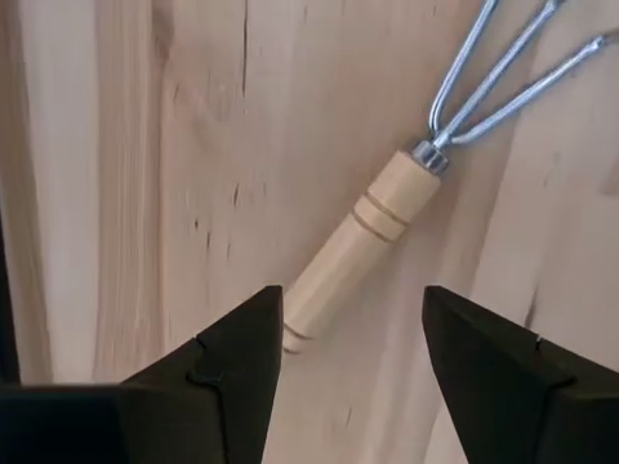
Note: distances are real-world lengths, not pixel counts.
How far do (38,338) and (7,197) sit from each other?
61mm

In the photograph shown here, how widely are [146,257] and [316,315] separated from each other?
0.069m

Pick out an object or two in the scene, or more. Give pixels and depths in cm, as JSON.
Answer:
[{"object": "rake", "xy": [379, 226], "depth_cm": 12.7}]

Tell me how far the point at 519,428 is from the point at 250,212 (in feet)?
0.345

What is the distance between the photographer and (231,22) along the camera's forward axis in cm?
12.9

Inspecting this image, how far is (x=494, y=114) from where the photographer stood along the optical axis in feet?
0.406

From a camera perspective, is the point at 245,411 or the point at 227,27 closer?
the point at 245,411

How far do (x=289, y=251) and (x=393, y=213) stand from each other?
42 mm

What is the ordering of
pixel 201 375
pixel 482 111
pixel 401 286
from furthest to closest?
pixel 401 286 → pixel 482 111 → pixel 201 375

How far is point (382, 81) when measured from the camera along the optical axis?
0.127 meters

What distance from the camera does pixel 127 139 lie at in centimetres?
14.5

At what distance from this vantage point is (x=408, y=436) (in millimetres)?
164

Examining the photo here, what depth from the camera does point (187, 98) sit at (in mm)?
138

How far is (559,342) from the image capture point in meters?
0.143

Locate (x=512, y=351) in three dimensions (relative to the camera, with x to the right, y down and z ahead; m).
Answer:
(0.033, 0.020, 0.068)

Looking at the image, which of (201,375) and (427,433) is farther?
(427,433)

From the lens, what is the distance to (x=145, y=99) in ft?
0.459

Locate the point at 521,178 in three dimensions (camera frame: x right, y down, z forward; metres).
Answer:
(0.067, -0.017, 0.129)
